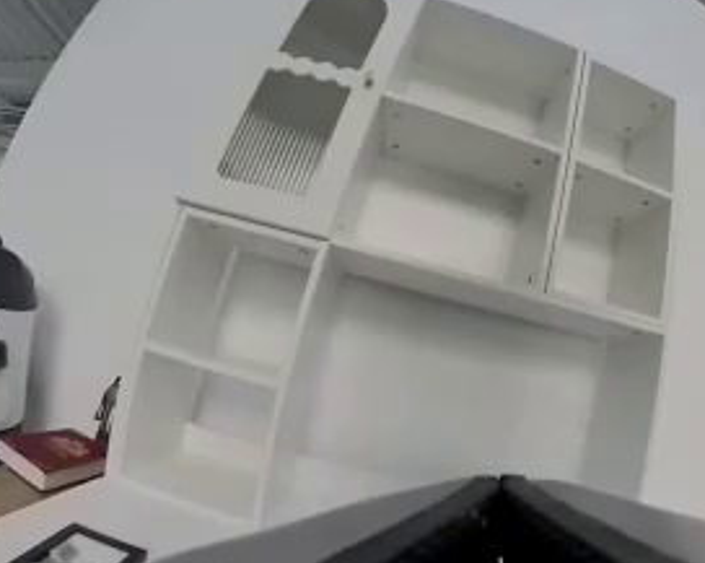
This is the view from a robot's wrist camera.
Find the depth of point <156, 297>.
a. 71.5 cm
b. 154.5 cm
a
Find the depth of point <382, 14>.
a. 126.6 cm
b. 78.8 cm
b
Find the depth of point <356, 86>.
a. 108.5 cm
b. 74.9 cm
b
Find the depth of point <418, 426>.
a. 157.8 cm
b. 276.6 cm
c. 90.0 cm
c
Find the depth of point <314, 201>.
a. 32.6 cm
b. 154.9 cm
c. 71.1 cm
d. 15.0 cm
c
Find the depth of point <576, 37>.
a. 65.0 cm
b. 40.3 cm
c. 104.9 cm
c
